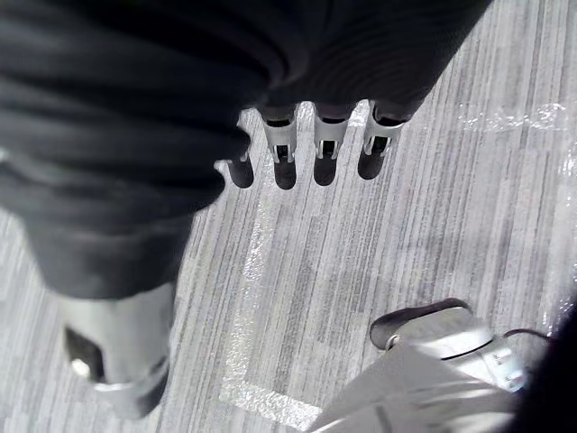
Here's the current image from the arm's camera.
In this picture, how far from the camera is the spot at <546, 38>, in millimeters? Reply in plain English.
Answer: The spot at <546, 38> is at a depth of 520 mm.
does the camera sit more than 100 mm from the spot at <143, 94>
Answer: No.
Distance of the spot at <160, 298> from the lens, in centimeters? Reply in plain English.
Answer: The spot at <160, 298> is at a depth of 7.0 cm.
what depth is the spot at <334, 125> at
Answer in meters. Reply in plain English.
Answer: In camera coordinates, the spot at <334, 125> has a depth of 0.134 m.
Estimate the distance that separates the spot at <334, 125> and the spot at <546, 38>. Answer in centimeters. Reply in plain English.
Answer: Measured in 3D, the distance from the spot at <334, 125> to the spot at <546, 38> is 71.0 cm.
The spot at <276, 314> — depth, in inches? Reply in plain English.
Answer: The spot at <276, 314> has a depth from the camera of 23.9 in.
